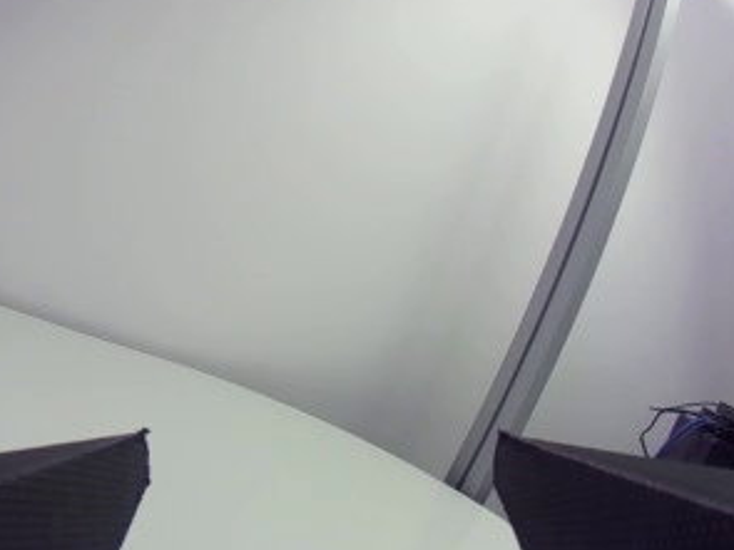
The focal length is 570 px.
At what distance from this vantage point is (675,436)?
971 mm

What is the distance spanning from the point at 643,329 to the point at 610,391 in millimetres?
158

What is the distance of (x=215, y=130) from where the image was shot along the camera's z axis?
74.4 centimetres

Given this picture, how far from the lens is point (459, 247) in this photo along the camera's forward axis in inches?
36.82

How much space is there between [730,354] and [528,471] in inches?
64.36

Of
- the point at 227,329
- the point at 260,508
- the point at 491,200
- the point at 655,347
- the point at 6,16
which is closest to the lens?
the point at 260,508

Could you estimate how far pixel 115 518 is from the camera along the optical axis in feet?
0.27

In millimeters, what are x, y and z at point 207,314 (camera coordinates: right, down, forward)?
(-230, 57, 797)

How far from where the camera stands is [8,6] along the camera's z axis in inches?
23.14

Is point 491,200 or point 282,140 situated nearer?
point 282,140

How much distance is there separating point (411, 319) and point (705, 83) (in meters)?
0.93

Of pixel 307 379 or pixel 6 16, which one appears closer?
pixel 6 16

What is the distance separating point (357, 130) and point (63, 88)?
1.397ft

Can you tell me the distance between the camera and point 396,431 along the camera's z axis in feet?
3.17

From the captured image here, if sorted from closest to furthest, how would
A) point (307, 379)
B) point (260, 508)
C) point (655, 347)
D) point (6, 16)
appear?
point (260, 508) → point (6, 16) → point (307, 379) → point (655, 347)

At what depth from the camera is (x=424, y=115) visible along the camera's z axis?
0.86m

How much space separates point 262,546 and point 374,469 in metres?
0.29

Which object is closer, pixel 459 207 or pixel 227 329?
pixel 227 329

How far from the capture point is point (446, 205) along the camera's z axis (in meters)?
0.91

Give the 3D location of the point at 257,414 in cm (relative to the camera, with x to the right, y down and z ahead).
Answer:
(-14.1, 18.1, 71.1)

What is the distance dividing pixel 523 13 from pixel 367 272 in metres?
0.53

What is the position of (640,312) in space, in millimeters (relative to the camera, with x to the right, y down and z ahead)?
(609, 76, 1154)

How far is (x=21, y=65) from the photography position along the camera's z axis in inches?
24.31
